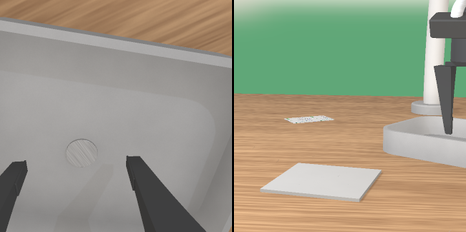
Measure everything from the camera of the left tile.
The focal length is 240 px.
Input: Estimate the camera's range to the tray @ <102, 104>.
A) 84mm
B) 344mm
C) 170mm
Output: C
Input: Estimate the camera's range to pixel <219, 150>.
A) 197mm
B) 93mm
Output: A
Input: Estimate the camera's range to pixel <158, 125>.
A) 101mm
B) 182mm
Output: B
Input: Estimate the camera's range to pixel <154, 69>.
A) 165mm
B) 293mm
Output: A
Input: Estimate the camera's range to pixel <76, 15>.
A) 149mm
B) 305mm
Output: A
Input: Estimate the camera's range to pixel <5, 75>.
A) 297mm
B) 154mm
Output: B
